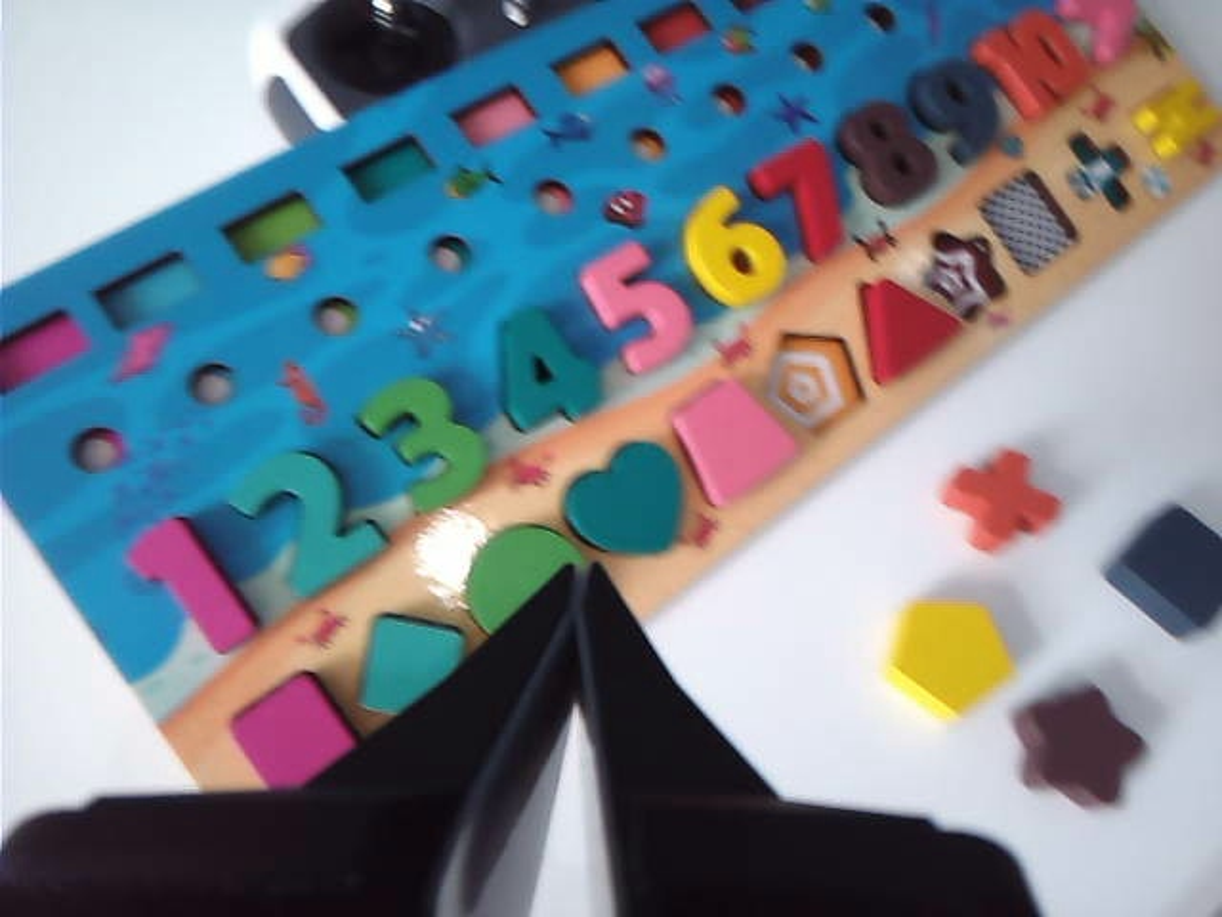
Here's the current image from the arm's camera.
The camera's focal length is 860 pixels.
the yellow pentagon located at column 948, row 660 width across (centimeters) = 3
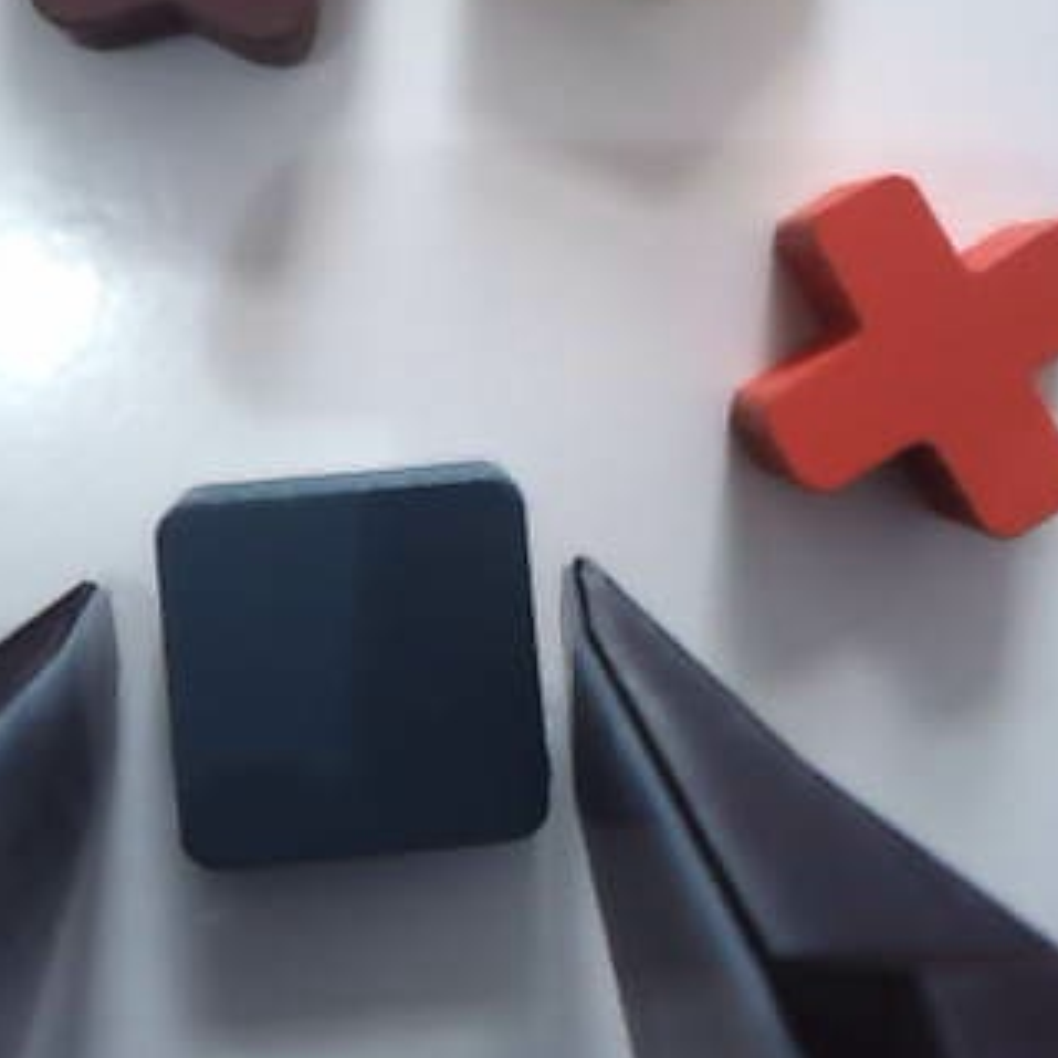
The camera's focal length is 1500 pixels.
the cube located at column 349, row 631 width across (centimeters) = 3
